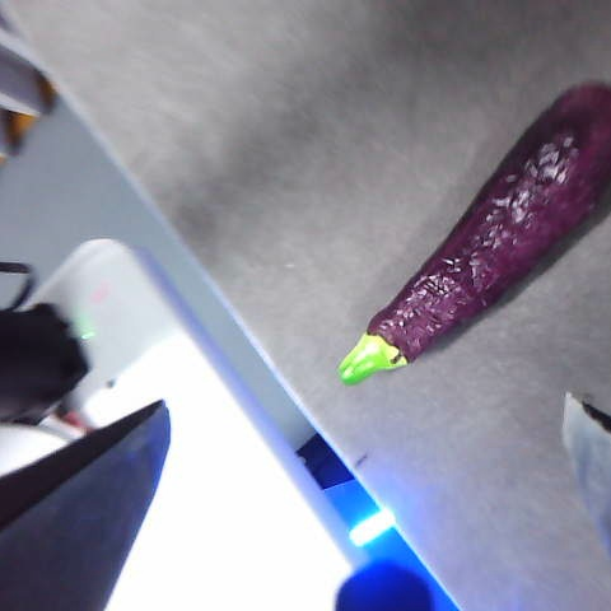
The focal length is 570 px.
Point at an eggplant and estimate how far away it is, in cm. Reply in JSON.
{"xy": [507, 223], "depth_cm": 24.3}
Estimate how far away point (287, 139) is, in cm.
31.8
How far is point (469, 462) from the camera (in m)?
0.270
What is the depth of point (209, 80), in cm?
33.9
